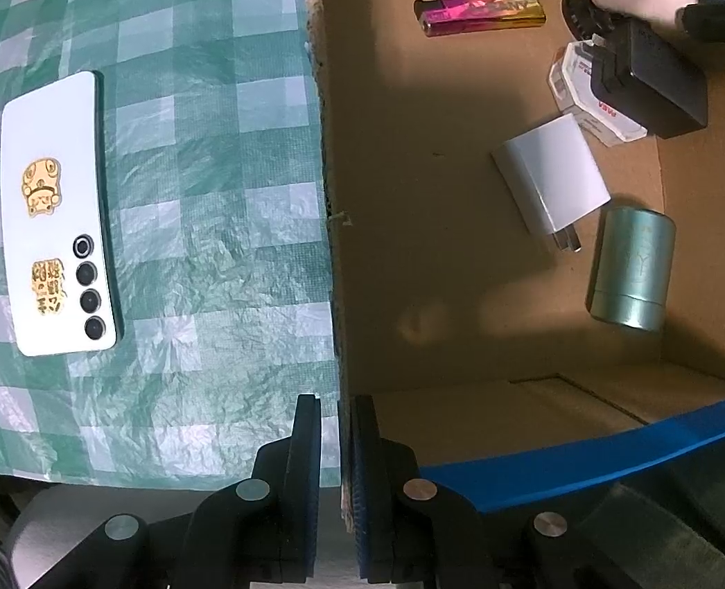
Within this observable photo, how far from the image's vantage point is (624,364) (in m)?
0.23

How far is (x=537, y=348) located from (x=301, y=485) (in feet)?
0.59

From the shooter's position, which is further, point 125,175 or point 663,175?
point 663,175

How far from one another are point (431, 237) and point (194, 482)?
0.19 meters

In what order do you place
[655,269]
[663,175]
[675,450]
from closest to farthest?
[675,450]
[655,269]
[663,175]

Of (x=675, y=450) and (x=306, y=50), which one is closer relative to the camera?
(x=675, y=450)

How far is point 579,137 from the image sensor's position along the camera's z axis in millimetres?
190

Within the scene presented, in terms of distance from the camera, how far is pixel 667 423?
139 mm

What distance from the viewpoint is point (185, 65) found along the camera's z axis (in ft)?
0.64

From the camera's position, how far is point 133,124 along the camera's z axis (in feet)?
0.64

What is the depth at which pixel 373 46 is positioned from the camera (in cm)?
20.1

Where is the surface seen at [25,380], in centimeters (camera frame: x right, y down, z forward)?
(-20.8, 5.4, 20.0)

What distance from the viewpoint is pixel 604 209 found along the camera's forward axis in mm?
223

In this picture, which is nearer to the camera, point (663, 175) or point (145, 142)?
point (145, 142)

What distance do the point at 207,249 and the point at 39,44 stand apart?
190 millimetres

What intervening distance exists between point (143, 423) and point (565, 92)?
0.30 metres

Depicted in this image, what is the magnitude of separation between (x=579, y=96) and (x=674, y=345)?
16.7 centimetres

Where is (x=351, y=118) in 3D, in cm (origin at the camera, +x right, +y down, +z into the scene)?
(-0.4, -8.9, 20.4)

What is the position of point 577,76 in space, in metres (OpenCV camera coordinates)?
(0.123, -0.121, 0.193)

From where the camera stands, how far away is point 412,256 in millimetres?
214

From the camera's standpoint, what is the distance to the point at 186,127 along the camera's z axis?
198 millimetres

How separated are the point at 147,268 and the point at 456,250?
0.16m

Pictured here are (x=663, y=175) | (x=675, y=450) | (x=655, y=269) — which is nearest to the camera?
(x=675, y=450)
